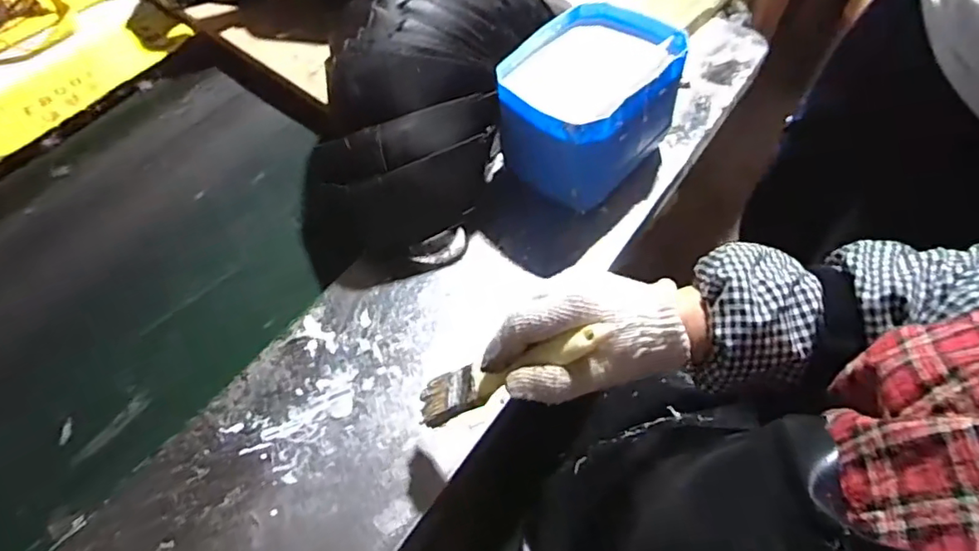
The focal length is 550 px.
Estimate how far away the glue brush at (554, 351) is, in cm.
37.5
